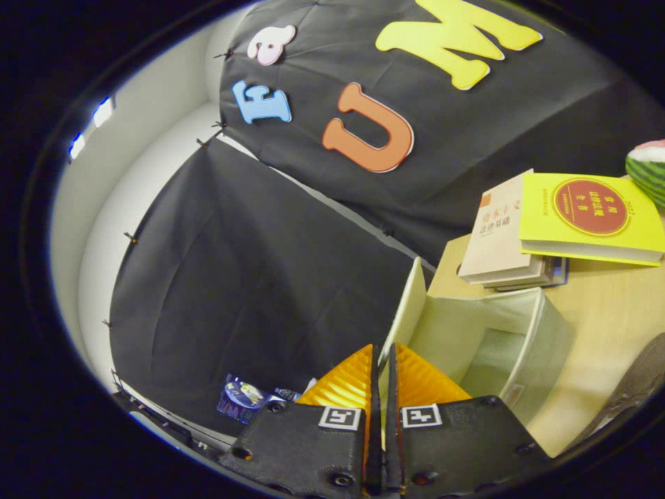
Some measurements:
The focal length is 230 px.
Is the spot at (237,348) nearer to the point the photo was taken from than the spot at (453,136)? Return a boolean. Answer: False
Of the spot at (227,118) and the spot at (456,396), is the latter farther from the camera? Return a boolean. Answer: False
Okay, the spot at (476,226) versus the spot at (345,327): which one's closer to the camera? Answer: spot at (476,226)
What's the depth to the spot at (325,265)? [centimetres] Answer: 95.7
